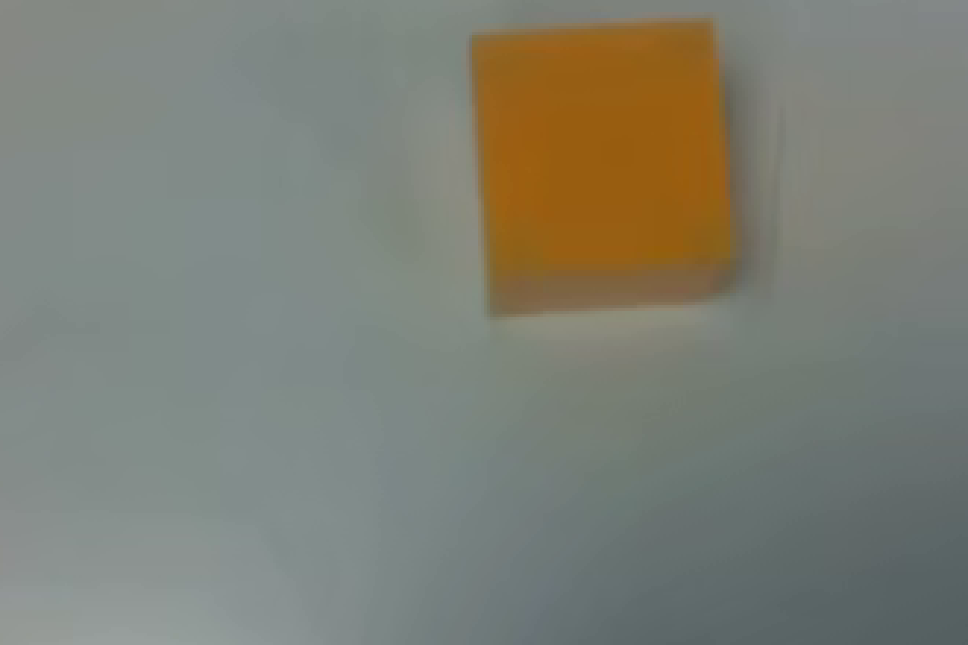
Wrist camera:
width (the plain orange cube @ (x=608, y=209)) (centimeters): 4.0
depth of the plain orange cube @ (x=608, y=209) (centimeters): 29.0
